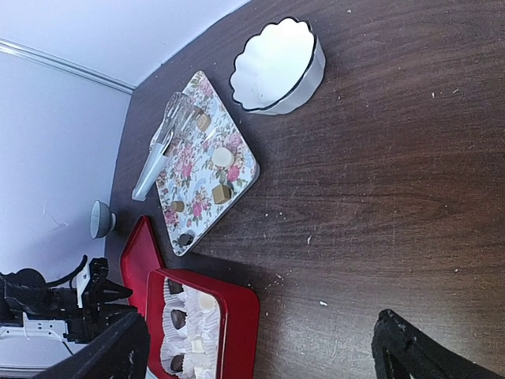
the flowered tray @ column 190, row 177 approach depth from the gripper tips (inches) = 13.9
claw tip to the red box @ column 239, row 304 distance (inches) = 8.1
the flowered tray side relative to gripper (left/right) = left
